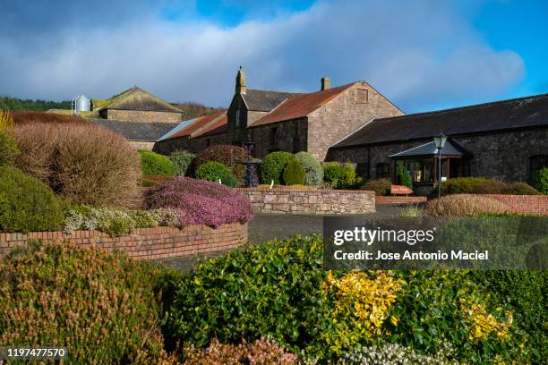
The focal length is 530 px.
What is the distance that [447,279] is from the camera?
475 centimetres

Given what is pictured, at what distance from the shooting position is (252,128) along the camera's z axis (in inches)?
1847

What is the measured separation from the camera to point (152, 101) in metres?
77.3

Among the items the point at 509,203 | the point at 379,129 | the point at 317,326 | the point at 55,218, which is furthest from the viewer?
the point at 379,129

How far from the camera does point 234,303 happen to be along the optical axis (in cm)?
413

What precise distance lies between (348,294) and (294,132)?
37.2 meters

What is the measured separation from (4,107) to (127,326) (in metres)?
21.9

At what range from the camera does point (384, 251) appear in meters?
5.45

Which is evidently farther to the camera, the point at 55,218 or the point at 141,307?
the point at 55,218

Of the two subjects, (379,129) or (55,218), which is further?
(379,129)

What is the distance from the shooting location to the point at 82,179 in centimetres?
960

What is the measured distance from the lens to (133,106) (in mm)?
75188

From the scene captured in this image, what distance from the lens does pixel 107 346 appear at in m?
4.03

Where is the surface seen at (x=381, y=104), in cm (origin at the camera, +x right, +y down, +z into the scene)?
(870, -632, 4281)

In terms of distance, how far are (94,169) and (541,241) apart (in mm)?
7309

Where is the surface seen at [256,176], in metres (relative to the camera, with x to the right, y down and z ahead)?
(-0.91, -0.30, 27.58)

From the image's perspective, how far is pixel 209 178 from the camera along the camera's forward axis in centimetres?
2416

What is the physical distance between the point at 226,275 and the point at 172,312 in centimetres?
59

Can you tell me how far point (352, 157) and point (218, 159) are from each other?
12229 millimetres

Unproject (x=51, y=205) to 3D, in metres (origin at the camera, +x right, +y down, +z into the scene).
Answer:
(-3.37, 0.35, 8.05)

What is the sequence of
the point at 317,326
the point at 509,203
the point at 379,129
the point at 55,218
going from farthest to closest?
the point at 379,129 > the point at 509,203 > the point at 55,218 > the point at 317,326

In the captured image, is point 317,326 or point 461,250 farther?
point 461,250

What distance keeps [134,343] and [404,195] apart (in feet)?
89.1
